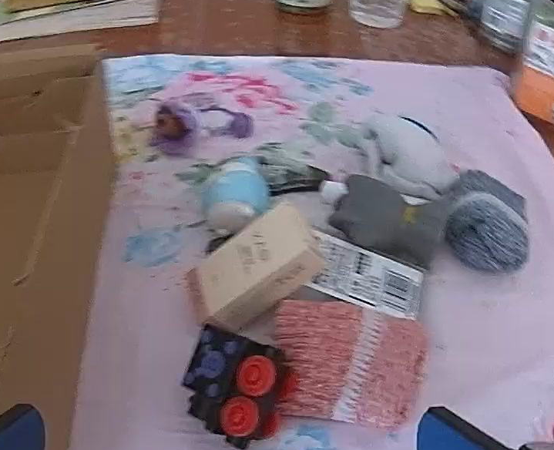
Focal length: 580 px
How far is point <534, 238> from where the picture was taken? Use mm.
402 mm or so.
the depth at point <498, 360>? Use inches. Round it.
Maybe 13 in.
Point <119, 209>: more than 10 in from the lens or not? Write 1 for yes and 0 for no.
1
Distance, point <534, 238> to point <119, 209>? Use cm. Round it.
Estimated: 31 cm.
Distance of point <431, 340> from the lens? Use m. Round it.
Approximately 0.33 m.
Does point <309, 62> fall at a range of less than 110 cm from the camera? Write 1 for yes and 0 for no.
1
